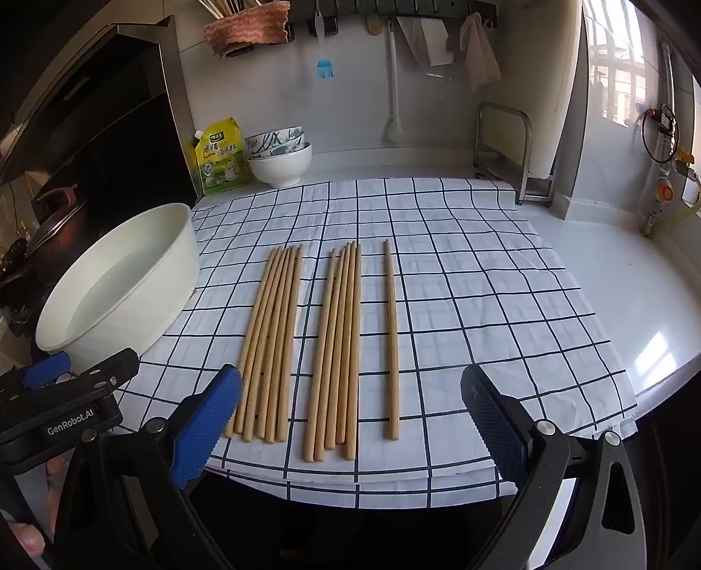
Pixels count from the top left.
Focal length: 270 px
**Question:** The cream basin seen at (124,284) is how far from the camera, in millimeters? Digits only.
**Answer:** 298

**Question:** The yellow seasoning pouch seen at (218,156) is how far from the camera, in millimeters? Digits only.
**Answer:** 551

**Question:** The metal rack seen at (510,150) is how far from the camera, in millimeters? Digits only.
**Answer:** 403

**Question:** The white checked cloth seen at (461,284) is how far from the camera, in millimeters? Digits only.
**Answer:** 270

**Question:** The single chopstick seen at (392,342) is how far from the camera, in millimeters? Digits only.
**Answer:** 220

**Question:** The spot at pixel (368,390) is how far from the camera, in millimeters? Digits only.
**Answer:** 194

